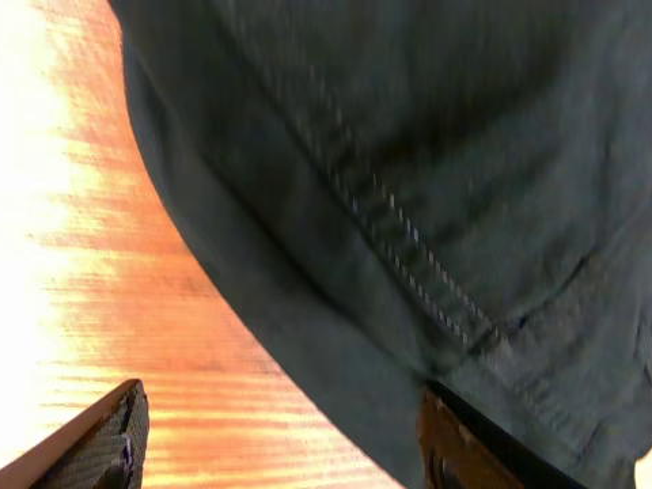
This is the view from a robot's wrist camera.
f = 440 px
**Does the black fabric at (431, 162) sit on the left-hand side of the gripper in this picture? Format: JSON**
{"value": false}

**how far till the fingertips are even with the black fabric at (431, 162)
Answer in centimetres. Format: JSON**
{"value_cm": 5.4}

